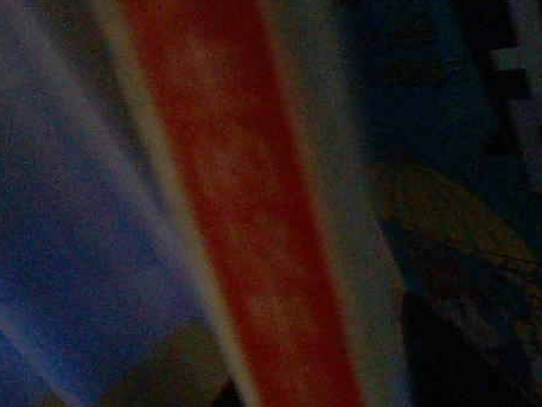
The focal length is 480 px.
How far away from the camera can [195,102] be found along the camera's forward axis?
6.3cm

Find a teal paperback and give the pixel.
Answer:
(523, 214)

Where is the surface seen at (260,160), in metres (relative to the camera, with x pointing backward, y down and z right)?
(-0.061, -0.005, -0.001)

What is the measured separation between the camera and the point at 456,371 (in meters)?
0.072

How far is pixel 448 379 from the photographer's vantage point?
73 mm

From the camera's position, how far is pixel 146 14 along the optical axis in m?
0.062

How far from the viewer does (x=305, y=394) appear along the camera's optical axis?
0.216ft

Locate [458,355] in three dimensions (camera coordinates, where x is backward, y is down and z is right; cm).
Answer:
(-7.3, 2.4, 3.0)

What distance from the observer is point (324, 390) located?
65 millimetres

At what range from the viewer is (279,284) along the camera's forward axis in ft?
0.211

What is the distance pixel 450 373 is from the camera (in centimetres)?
7.3
